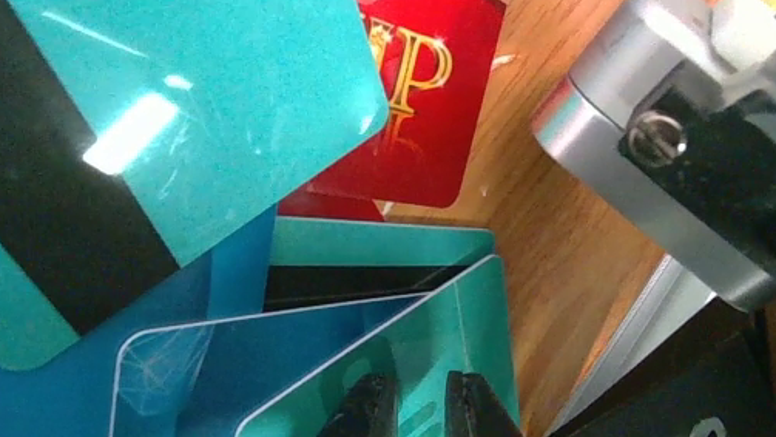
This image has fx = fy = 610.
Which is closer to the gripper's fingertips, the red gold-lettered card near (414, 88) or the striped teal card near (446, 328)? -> The striped teal card.
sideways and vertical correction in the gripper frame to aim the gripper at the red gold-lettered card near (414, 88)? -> 0.1 cm to the left, 4.6 cm up.
